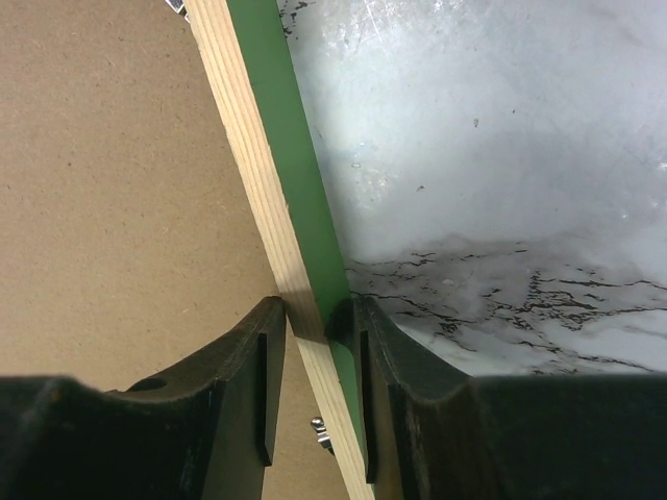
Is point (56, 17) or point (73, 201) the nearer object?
point (56, 17)

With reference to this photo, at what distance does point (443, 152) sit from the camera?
0.11m

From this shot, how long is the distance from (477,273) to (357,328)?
0.04 meters

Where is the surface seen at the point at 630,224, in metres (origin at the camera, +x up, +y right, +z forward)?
(0.007, 0.069, 0.095)

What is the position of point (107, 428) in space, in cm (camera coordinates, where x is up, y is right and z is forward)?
(-1.7, -2.2, 3.8)

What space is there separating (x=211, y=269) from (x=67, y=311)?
0.431 ft

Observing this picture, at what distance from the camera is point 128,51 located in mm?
145

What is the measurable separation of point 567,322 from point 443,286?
0.118ft

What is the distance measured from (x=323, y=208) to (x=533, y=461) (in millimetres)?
112

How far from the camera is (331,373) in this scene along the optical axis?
5.67 inches

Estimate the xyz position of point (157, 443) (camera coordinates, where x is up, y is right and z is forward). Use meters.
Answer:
(-0.023, -0.021, 0.048)

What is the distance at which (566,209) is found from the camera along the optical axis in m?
0.10

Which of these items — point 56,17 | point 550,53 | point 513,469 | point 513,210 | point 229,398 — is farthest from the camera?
point 56,17

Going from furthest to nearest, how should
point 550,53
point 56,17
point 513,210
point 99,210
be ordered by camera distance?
point 99,210 → point 56,17 → point 513,210 → point 550,53

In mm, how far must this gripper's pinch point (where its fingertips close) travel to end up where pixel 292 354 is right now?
34

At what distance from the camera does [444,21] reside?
9.5 centimetres

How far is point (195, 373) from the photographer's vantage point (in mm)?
80

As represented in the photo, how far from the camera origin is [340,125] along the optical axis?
122mm

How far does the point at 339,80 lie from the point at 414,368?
0.08m

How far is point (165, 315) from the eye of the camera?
19.9 cm

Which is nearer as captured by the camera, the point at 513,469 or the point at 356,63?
the point at 513,469

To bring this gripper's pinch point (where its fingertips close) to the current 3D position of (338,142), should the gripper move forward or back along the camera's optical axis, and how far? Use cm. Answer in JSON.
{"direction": "back", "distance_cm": 2.4}

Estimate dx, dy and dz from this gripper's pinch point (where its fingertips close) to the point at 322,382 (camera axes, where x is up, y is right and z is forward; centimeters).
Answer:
(-2.8, 0.1, 0.0)

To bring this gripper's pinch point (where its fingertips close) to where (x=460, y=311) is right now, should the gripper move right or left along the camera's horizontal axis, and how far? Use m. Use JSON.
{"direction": "right", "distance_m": 0.046}

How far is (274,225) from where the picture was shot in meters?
0.13

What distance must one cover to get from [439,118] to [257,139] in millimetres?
50

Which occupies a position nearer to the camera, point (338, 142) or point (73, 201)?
point (338, 142)
